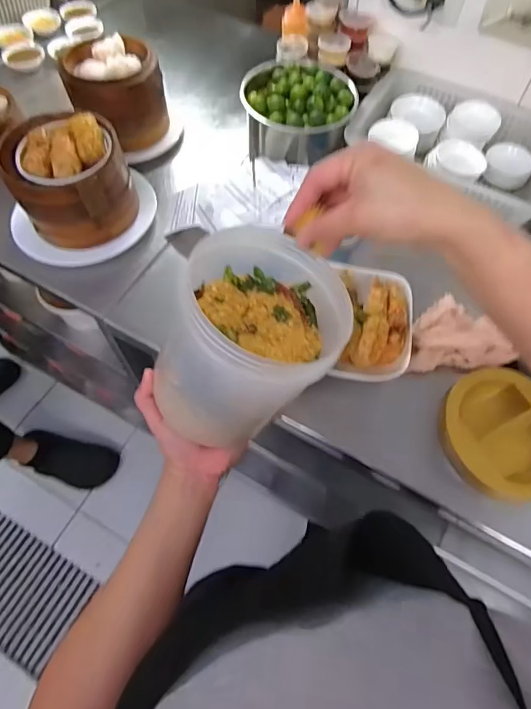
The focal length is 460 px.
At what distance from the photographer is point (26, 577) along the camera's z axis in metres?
1.273

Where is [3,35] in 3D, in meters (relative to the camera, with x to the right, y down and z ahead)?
(-0.534, -0.656, 0.856)

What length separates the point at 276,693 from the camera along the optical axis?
0.241 meters

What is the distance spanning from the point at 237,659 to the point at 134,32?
1.269 m

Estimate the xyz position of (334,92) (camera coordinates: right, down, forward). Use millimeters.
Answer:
(106, -404, 632)

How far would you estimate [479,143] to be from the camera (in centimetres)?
67.0

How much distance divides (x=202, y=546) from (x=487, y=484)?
841 millimetres

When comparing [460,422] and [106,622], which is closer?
[106,622]

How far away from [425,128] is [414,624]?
68.4 cm

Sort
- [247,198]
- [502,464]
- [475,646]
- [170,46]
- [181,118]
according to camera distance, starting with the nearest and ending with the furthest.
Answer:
[475,646] < [502,464] < [247,198] < [181,118] < [170,46]

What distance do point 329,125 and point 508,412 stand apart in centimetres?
44.7

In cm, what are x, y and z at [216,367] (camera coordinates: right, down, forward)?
(-3.3, 0.4, 33.7)

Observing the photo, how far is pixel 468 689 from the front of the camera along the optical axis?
22.5 centimetres

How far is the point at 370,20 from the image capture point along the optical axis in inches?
25.33

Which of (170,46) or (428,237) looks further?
(170,46)

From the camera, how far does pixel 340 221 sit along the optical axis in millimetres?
290

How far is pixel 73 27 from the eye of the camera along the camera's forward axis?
86.1cm

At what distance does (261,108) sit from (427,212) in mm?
455

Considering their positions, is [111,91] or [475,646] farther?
[111,91]

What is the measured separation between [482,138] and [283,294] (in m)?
0.495

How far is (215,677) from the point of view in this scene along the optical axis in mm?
254

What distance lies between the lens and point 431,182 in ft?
0.847

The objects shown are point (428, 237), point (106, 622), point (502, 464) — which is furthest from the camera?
point (502, 464)
